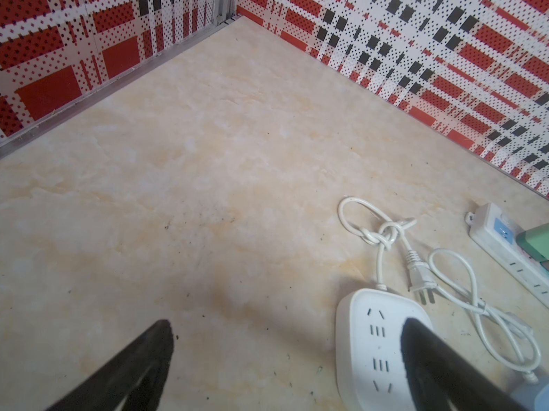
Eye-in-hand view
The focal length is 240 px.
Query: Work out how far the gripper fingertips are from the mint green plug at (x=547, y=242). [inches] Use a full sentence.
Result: Right now, the mint green plug at (x=547, y=242) is 17.6 inches from the gripper tips.
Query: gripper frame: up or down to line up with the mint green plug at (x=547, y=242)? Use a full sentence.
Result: In the gripper's frame, pointing straight at the mint green plug at (x=547, y=242) requires the gripper to move down.
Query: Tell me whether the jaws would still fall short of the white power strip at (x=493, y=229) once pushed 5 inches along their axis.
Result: yes
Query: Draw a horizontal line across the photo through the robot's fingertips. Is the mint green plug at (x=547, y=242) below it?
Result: No.
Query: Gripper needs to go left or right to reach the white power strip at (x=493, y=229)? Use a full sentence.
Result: Relative to the end effector, the white power strip at (x=493, y=229) falls on the right.
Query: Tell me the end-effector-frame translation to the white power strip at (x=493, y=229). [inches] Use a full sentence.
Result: Using the gripper's own axes, the move from the fingertips to the white power strip at (x=493, y=229) is 12.8 inches right, 4.5 inches down and 9.6 inches forward.
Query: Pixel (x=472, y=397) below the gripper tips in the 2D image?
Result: Yes.
